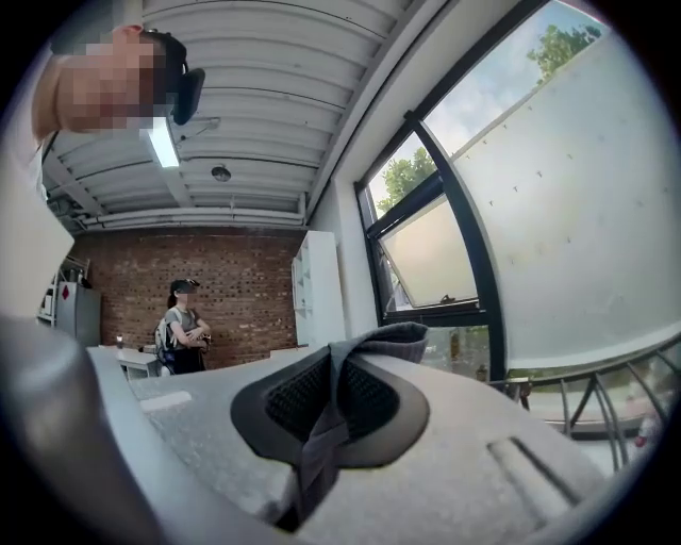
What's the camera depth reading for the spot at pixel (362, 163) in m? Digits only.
1.46
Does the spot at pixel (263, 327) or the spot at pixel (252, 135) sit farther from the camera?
spot at pixel (263, 327)
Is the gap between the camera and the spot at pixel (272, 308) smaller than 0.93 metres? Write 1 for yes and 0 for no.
0
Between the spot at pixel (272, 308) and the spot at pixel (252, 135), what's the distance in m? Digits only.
2.05
